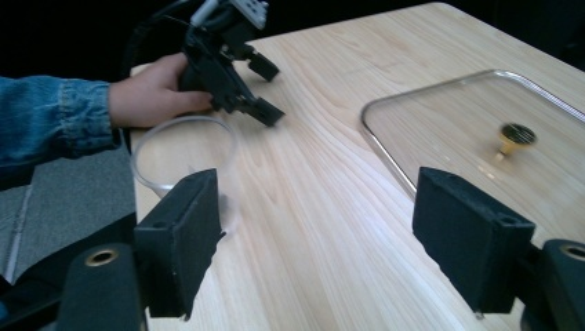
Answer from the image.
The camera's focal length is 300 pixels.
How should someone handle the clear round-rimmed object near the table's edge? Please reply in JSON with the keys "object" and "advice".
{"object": "clear round-rimmed object", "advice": "Grip it gently and move it away from the table edge, since it is see-through and may be fragile."}
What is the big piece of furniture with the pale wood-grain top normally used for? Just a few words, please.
Working or putting things on
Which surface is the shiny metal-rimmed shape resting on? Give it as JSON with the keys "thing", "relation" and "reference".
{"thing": "shiny metal-rimmed shape", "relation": "on", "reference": "light wooden table"}
Report the depth value at the point at [171, 159]. Tell me briefly.
Estimated at 32.4 cm.
What distance separates the spot at pixel [531, 54] from the point at [171, 159]? Tell me briefly.
Somewhere around 53.7 cm.
The point at [447, 130] to the spot at pixel [489, 279], how far? Tell me briefly.
31.4 cm
how far away is the spot at pixel [515, 82] from the camera in this shot
Answer in a sentence.
That's 40.7 cm.
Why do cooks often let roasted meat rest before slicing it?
Resting helps the meat keep more of its juices when it is cut.
